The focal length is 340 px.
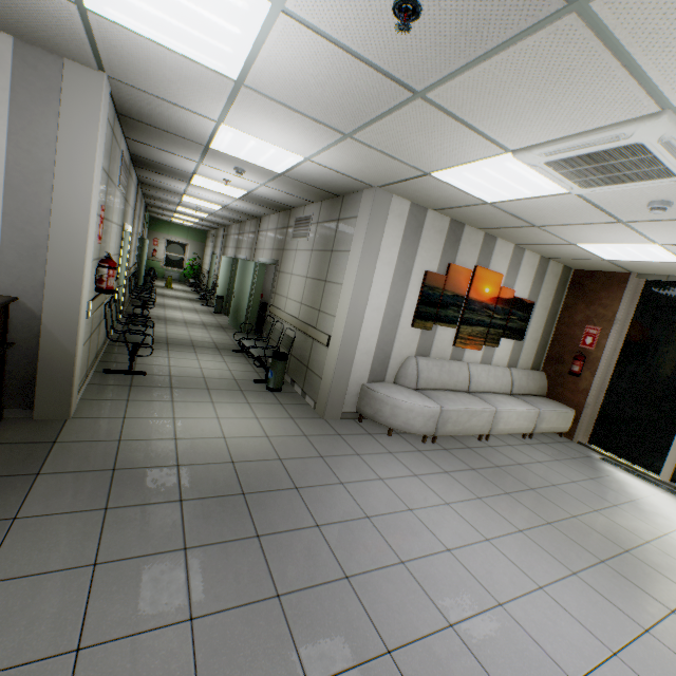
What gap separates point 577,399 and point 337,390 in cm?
498

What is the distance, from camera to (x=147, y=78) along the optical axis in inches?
114

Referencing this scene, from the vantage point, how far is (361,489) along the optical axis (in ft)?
11.2

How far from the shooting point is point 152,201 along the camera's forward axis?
11281 mm

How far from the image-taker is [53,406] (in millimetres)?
3404

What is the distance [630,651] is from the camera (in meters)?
2.26

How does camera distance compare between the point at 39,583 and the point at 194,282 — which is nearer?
the point at 39,583

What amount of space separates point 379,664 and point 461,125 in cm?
350

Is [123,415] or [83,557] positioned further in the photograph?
[123,415]

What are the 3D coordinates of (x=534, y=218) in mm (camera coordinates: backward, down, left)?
(-4262, -1512, -2484)

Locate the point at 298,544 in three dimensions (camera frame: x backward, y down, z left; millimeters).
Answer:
(-2533, 1548, 297)

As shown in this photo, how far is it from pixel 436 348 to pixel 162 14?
5.02 m

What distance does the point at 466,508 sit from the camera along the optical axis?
3.49m

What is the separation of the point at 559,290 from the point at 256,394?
20.6 ft

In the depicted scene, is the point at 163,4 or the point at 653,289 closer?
the point at 163,4

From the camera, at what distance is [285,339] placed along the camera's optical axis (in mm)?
6348

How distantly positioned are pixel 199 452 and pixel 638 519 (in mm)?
5177

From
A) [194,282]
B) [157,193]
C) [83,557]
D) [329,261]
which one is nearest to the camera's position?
[83,557]

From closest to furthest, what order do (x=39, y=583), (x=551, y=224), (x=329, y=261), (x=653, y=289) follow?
1. (x=39, y=583)
2. (x=551, y=224)
3. (x=329, y=261)
4. (x=653, y=289)

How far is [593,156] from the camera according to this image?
2.45m

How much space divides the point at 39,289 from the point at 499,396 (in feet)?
21.3

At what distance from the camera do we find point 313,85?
2436 mm

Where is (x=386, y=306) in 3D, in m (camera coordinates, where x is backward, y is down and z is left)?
(-5.01, -0.46, -0.71)
